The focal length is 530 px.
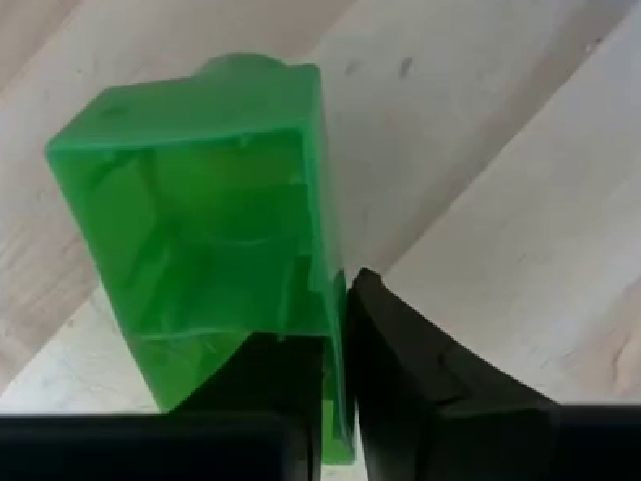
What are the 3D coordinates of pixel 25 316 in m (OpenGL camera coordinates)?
(-0.066, -0.017, -0.115)

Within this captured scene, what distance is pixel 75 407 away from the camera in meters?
0.116

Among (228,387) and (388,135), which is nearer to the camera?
(228,387)

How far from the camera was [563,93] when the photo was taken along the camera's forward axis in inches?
4.44

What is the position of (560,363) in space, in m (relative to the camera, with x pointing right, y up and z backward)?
(0.054, -0.027, -0.122)

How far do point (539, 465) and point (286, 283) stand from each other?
55 millimetres

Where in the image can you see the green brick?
(206,236)

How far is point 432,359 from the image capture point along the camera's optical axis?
2.78 inches

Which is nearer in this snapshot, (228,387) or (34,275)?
(228,387)

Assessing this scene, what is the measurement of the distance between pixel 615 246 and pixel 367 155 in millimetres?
58

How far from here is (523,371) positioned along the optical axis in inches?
4.80

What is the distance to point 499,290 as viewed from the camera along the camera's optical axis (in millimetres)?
118

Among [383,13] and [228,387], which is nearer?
[228,387]

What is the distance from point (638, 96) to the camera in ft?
0.374

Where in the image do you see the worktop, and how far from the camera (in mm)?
(554, 171), 115 mm

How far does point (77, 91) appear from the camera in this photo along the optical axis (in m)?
0.106

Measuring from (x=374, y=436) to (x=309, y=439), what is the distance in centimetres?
2.3

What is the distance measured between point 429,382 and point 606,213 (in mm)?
75

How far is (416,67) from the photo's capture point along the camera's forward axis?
0.110 meters
